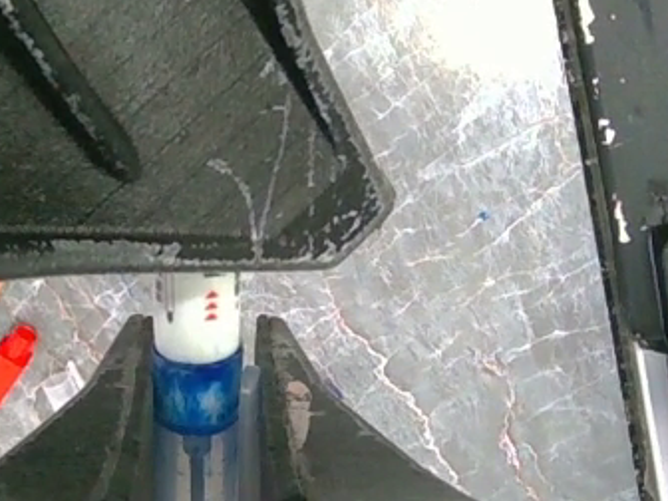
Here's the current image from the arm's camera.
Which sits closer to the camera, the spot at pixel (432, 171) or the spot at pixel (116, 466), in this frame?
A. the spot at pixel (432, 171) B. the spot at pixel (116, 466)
B. the spot at pixel (116, 466)
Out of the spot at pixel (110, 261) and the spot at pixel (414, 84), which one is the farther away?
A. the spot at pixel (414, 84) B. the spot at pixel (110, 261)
A. the spot at pixel (414, 84)
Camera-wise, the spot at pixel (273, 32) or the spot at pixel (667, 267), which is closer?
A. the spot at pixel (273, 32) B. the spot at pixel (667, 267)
A. the spot at pixel (273, 32)
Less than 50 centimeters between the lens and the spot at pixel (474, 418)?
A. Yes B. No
A. Yes
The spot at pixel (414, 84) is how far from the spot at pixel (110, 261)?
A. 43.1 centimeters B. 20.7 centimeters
B. 20.7 centimeters
